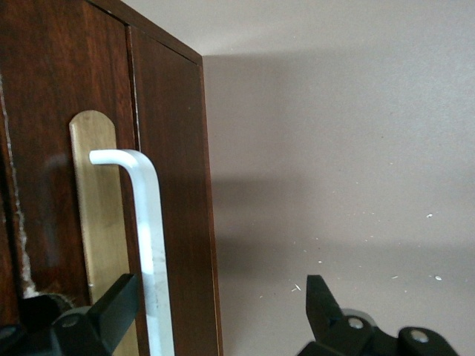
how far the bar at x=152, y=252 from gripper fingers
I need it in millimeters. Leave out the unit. 48
